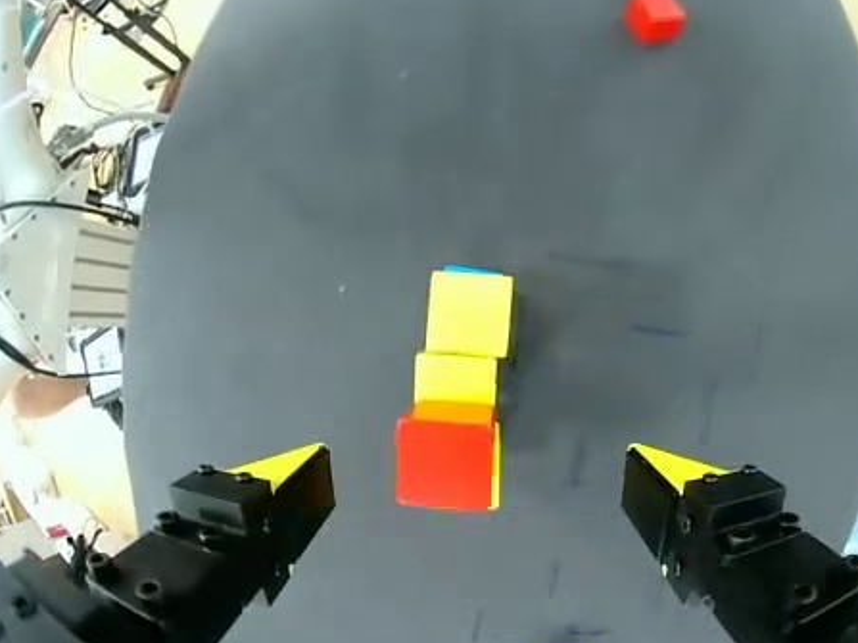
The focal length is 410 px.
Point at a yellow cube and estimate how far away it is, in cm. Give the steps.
Pixel: (469, 304)
Edges: (428, 310), (512, 317)
Span in the image = sqrt((512 - 428)**2 + (317 - 310)**2) = 84 px
Real span ~ 3.1 cm
Depth = focal length * real span / span in the image = 410 * 3.1 / 84 = 15.1 cm
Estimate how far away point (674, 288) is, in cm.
23.5
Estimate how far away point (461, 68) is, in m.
0.244
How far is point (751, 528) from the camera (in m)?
0.057
